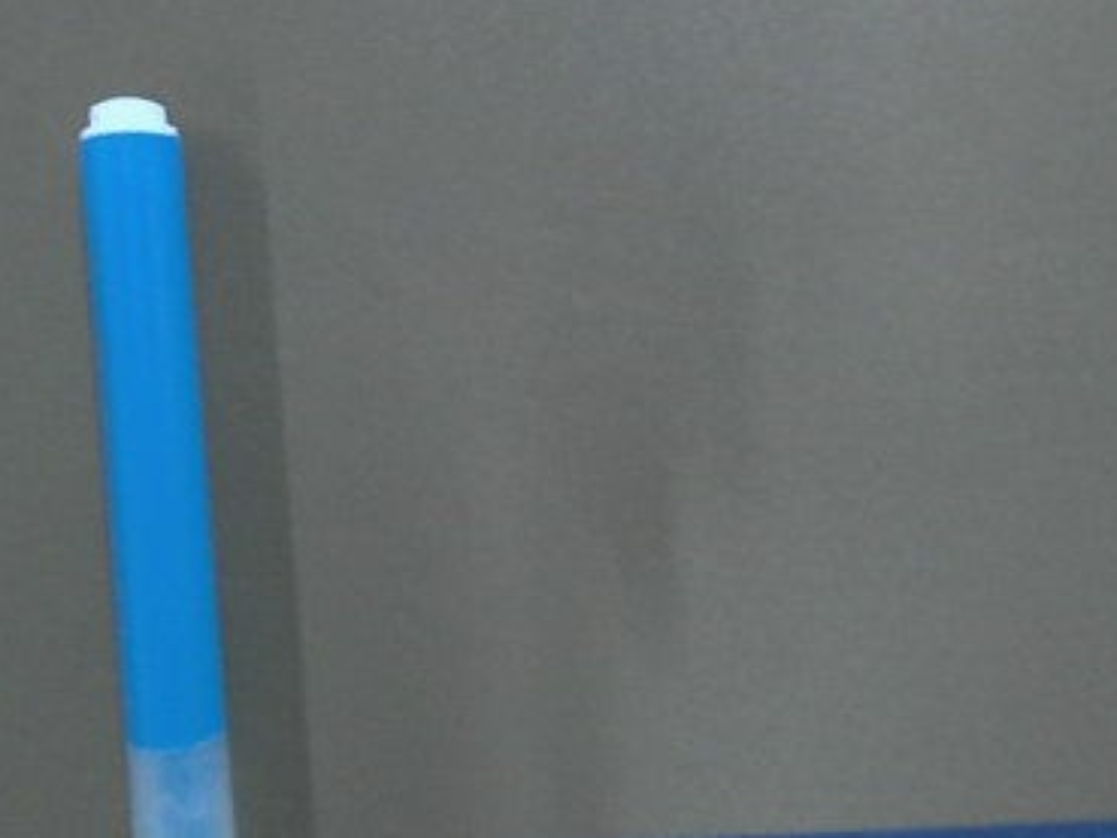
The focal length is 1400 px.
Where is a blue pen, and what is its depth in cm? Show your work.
Pixel: (168, 667)
Endpoints: (112, 549), (208, 541)
Size in the image = √((208 - 112)² + (549 - 541)²) = 96 px
Actual size ≈ 1.3 cm
Distance from the camera = focal length × actual size / size in the image = 1400 × 1.3 / 96 = 19.0 cm
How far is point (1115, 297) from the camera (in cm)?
19.9
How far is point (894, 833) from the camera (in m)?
0.20
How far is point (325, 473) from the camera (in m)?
0.20
